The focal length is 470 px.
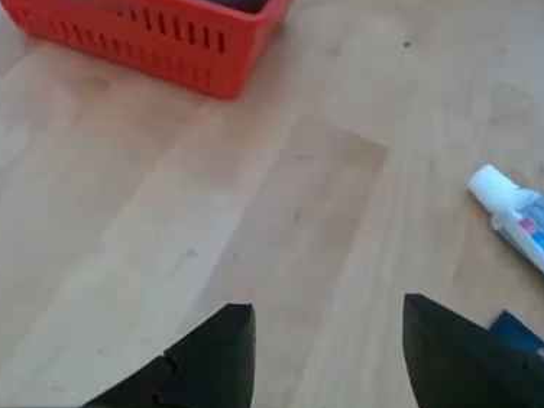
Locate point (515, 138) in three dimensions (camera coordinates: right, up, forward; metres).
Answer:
(0.136, 0.037, 0.259)

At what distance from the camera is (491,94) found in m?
0.279

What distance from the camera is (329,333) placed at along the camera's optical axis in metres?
0.178

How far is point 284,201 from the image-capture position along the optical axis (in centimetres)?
21.3

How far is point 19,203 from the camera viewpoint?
196mm

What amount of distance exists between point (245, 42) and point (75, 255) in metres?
0.116

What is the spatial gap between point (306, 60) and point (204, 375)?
0.236m

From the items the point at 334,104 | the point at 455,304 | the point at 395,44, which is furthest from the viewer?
the point at 395,44

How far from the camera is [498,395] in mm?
65

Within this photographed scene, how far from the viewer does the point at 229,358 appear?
2.94 inches

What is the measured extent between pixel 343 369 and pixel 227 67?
14.7cm

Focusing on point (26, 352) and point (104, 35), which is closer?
point (26, 352)

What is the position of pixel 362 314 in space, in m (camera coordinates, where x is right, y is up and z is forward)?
(0.036, -0.044, 0.184)

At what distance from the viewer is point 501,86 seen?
28.5 centimetres

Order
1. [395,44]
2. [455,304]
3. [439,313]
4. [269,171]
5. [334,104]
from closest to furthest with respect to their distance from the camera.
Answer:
[439,313]
[455,304]
[269,171]
[334,104]
[395,44]

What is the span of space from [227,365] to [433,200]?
0.174m

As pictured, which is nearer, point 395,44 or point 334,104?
point 334,104

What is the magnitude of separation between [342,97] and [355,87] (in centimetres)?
1.3

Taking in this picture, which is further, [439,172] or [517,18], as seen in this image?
[517,18]

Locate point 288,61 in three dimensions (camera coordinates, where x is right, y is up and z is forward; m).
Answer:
(0.010, 0.081, 0.273)

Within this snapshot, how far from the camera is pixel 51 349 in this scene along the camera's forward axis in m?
0.163

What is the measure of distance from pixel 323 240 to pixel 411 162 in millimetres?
70

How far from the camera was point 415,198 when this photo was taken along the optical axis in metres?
0.223
